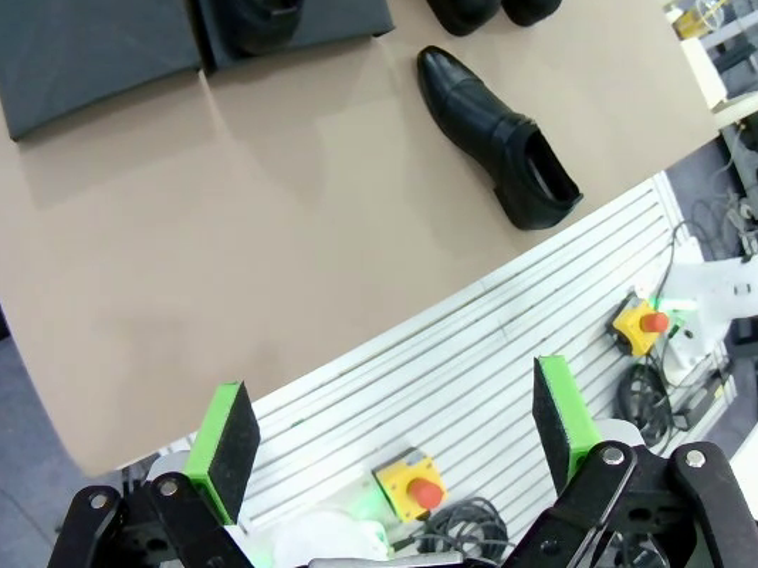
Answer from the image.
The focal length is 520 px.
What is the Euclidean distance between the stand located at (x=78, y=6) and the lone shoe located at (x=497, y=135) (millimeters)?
As the crow flies, the stand located at (x=78, y=6) to the lone shoe located at (x=497, y=135) is 481mm.

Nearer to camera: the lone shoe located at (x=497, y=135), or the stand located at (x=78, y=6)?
Depth-wise, of the lone shoe located at (x=497, y=135) and the stand located at (x=78, y=6), the nearer is the stand.

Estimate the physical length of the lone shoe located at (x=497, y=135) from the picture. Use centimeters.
Judging from the image, the lone shoe located at (x=497, y=135) is about 27.0cm long.

